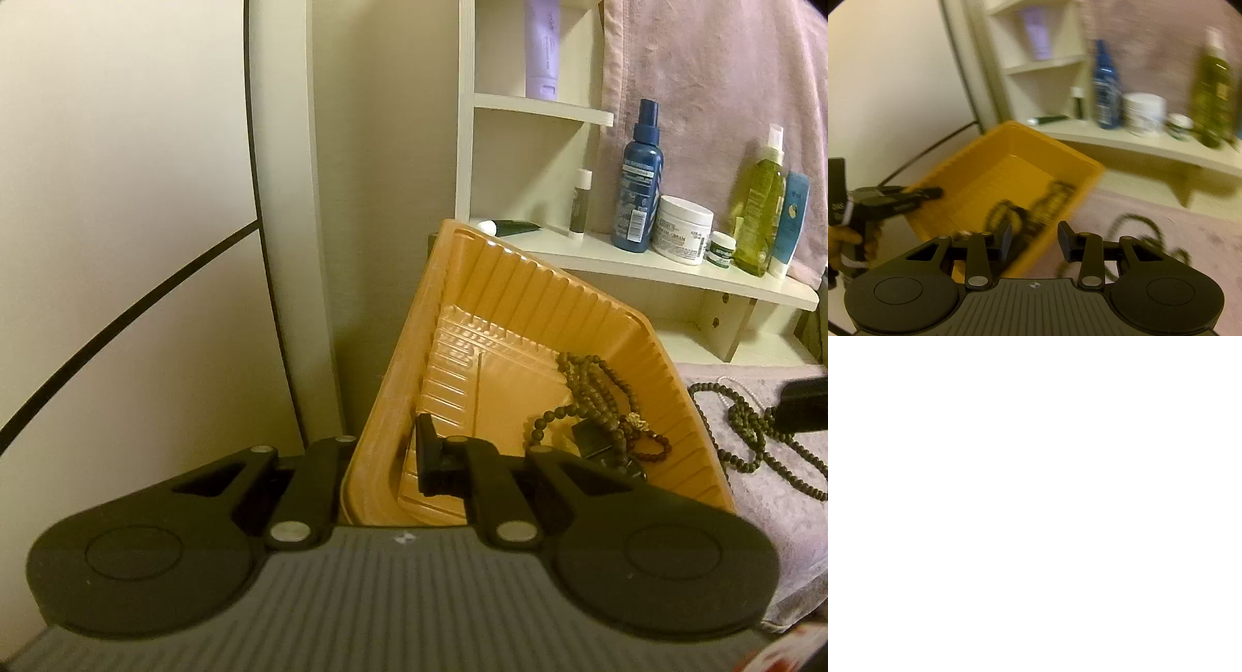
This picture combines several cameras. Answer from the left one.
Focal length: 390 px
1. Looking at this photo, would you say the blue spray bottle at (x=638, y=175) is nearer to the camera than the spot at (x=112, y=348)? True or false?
False.
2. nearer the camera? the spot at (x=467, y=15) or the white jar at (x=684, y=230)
The spot at (x=467, y=15).
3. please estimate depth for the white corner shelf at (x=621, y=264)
About 29.7 cm.
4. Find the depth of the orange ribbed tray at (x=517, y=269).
About 29.6 cm.
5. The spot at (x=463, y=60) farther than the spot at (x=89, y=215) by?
About 6.3 cm.
